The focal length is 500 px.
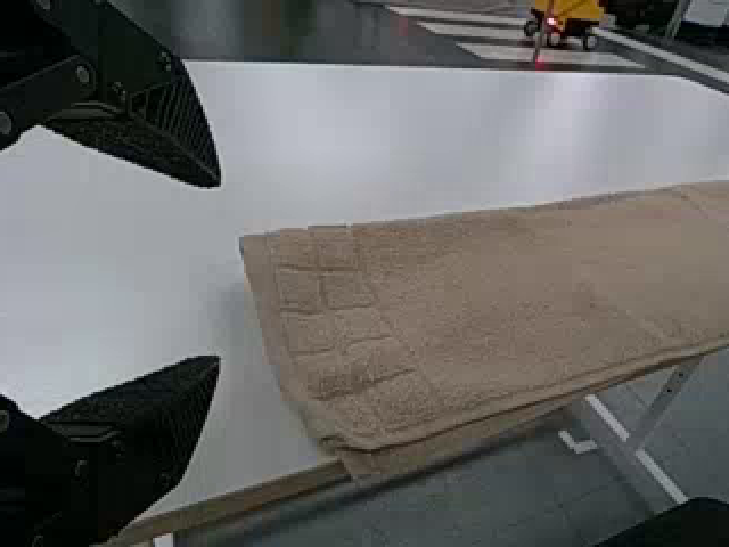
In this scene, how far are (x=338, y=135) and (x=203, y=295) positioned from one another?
0.877 feet

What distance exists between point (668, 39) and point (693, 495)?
8.44 metres

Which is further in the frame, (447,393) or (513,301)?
(513,301)

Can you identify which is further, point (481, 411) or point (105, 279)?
point (105, 279)

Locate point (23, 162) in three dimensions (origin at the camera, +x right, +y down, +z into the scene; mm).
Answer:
(-251, -82, 380)

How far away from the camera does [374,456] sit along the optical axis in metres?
0.21

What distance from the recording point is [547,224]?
1.283ft

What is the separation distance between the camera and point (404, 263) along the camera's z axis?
12.84 inches

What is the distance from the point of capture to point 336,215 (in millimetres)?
371

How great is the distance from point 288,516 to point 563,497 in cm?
58.7

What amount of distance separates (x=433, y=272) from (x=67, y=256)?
221mm

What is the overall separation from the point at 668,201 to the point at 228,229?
0.40 meters

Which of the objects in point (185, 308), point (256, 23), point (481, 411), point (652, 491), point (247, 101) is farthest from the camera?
point (256, 23)

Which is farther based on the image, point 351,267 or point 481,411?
point 351,267

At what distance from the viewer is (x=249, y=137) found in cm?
46.7

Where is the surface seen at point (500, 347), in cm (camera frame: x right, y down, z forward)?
(7.6, 4.2, 27.2)

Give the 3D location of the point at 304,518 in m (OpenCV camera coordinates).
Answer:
(-0.116, 0.479, 0.973)

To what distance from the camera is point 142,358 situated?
0.803 feet

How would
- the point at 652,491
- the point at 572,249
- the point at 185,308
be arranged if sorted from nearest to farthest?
the point at 185,308, the point at 572,249, the point at 652,491

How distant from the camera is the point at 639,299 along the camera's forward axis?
1.056ft

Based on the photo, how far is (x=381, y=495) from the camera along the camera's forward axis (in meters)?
1.02

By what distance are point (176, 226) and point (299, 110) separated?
255mm

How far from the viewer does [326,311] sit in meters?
0.28
